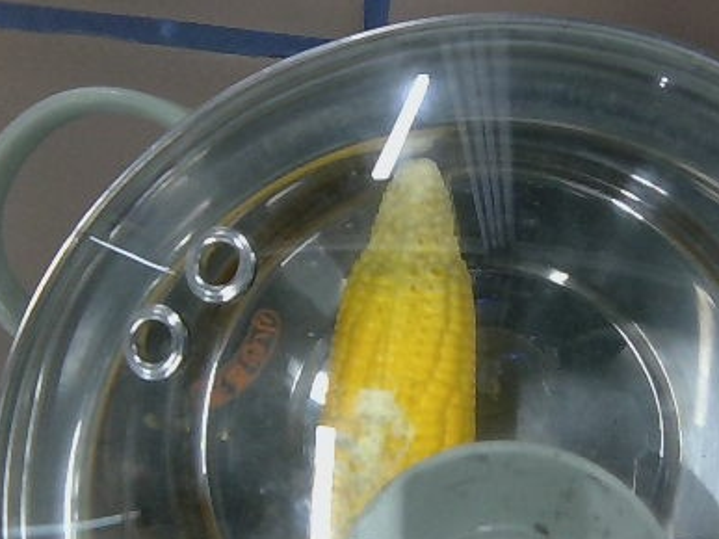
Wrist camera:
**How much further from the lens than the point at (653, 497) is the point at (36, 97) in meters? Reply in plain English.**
0.066m.

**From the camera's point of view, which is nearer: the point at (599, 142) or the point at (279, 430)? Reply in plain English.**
The point at (599, 142) is closest.

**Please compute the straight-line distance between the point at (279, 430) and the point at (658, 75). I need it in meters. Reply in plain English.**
The distance is about 0.154m.

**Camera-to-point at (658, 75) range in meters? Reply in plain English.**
Maybe 0.202m.

